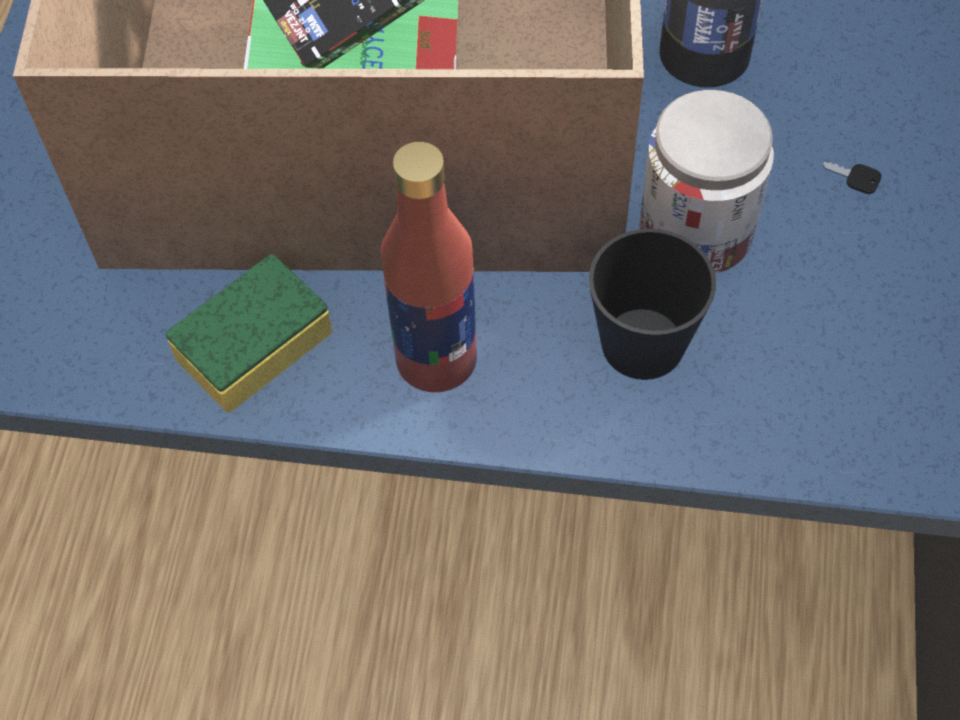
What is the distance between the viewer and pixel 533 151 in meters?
0.97

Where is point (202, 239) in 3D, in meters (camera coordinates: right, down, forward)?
(-0.206, -0.089, 1.071)

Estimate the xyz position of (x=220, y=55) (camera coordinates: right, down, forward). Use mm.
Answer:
(-218, -255, 1212)

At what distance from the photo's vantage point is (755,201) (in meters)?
1.03

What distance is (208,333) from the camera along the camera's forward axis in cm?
103.2

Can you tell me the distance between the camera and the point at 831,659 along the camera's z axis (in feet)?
5.61

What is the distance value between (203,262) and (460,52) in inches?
11.36

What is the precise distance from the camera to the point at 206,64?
1207mm

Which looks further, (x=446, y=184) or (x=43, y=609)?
(x=43, y=609)

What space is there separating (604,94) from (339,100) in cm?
17.1

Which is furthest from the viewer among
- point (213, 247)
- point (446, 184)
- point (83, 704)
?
point (83, 704)

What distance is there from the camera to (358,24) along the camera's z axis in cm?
103.3

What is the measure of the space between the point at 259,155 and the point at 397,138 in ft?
0.32

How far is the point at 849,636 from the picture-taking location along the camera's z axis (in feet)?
5.65

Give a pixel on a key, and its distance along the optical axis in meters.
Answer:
(858, 176), 1.134 meters

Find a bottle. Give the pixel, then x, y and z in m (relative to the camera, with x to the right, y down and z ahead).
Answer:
[428,277], at (-0.033, -0.053, 0.923)

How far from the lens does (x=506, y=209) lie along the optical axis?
1031 millimetres

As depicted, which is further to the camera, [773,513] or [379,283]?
[379,283]

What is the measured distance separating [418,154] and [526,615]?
0.98 metres
